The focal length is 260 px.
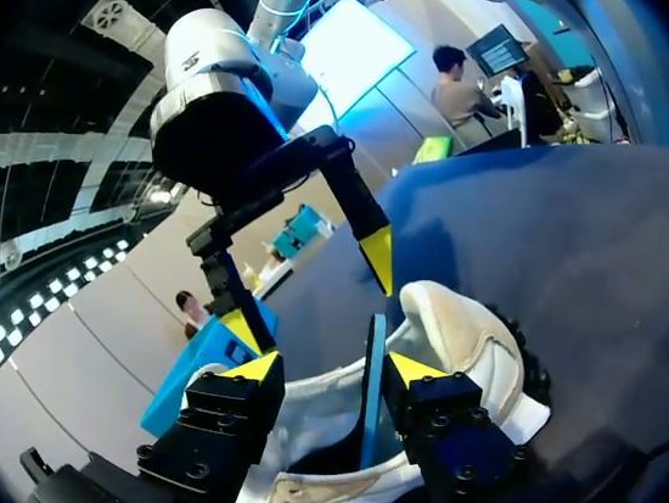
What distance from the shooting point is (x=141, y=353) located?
4.972 feet

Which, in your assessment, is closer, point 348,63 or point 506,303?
point 506,303

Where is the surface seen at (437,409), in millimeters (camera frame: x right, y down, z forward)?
(32, 49, 65)

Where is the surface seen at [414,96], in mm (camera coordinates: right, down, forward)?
(592, -1157, 1609)

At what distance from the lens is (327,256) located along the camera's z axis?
79.5 cm

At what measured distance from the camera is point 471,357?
88 mm

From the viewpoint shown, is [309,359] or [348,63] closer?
[309,359]

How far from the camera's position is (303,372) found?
370 mm

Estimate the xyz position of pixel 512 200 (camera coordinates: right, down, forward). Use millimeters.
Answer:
(241, -71, 284)

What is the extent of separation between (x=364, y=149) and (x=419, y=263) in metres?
1.806

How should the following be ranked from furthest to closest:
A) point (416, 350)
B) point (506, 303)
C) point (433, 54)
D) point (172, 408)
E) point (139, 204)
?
point (139, 204) > point (433, 54) > point (172, 408) > point (506, 303) > point (416, 350)

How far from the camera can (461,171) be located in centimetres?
48.9

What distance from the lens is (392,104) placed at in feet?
5.926

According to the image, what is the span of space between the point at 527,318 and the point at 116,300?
251.8cm

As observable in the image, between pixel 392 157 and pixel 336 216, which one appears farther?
pixel 336 216

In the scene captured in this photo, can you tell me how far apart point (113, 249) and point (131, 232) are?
0.681 m

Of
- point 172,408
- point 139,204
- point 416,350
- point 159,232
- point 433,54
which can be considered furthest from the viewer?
point 139,204

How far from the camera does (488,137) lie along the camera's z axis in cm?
140.2

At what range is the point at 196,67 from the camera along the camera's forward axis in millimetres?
144

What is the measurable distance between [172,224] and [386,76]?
7.934 feet

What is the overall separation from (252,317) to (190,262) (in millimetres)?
2574

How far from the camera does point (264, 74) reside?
0.178 m

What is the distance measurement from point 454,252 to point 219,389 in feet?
1.041
